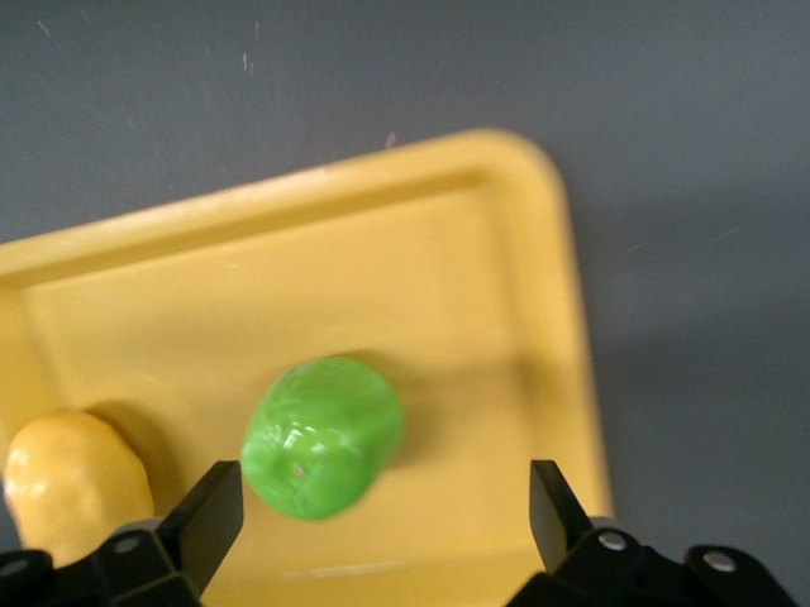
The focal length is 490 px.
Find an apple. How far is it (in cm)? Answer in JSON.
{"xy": [323, 436], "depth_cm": 19.6}
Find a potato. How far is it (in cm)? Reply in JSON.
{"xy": [70, 481], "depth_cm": 25.6}
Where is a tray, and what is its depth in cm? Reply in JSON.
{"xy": [532, 254], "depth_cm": 22.6}
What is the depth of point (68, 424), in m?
0.266
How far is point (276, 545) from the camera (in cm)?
30.0
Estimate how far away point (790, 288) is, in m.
0.244
